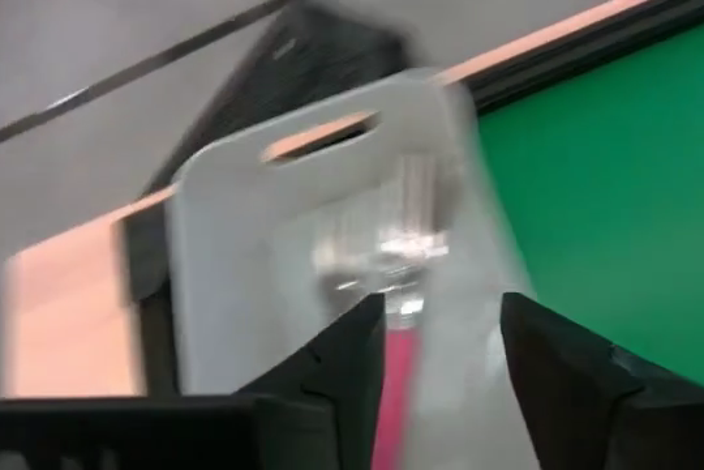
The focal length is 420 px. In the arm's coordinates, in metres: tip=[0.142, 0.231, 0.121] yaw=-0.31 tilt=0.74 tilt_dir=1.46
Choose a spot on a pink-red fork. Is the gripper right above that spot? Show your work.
Pink-red fork: at (402, 372)
Where the gripper would land: (466, 359)
Offset right in the picture: about -0.035 m
Offset up in the picture: about -0.006 m
Picture right, in the arm's axes = (cos(yaw), sin(yaw)) = (cos(-0.31), sin(-0.31)) = (0.952, -0.305)
Picture up, in the arm's axes = (-sin(yaw), cos(yaw)) = (0.305, 0.952)
Move = offset right * picture right + offset up * picture up = -0.035 * (0.952, -0.305) + (-0.006) * (0.305, 0.952) = (-0.035, 0.005) m
New position = tip + move = (0.142, 0.231) + (-0.035, 0.005) = (0.107, 0.236) m
Length of the move = sqrt((-0.035)^2 + 0.005^2) = 0.035 m
Lined up (within 0.02 m)? 0.035 >= 0.02, so no
